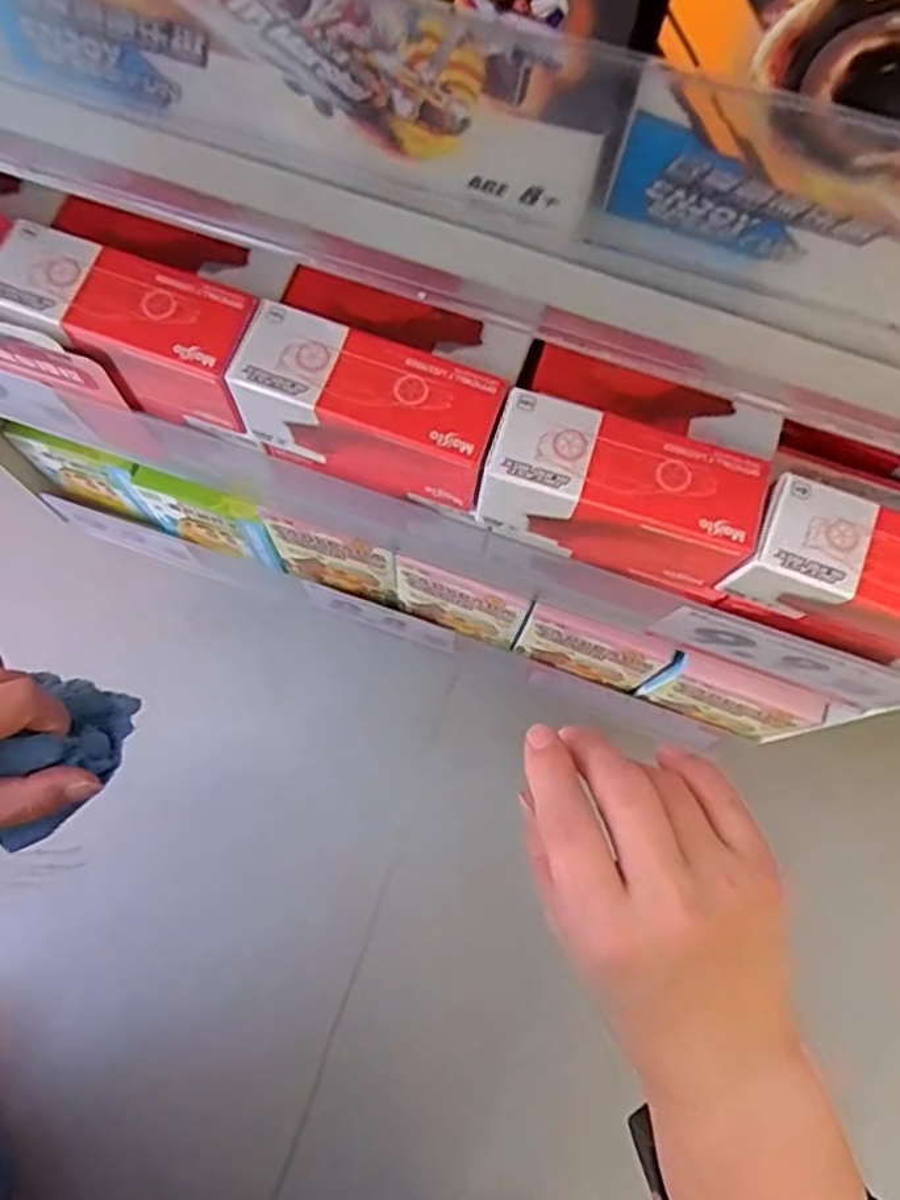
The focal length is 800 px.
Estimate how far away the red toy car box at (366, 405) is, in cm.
27.3
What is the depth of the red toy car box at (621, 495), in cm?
26.9
